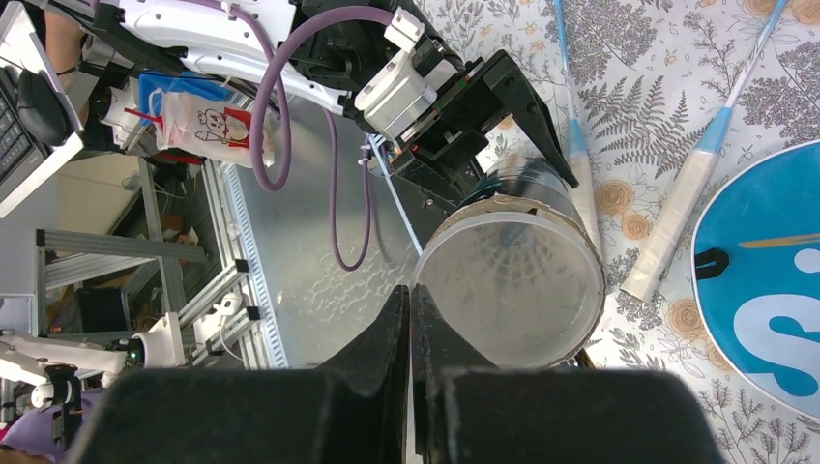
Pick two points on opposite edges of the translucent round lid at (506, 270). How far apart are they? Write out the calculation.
Real size ≈ 6.4 cm
Edge pixels: (458, 222), (581, 345)
Apparent size = √((581 - 458)² + (345 - 222)²) = 174 px
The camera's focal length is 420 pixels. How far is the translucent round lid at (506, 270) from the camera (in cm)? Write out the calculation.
Distance from the camera = focal length · real size / apparent size = 420 · 6.4 / 174 = 15.4 cm
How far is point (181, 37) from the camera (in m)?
0.401
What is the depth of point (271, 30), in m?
0.378
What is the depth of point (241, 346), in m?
0.828
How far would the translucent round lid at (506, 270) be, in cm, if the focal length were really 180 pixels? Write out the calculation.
Distance from the camera = focal length · real size / apparent size = 180 · 6.4 / 174 = 6.6 cm
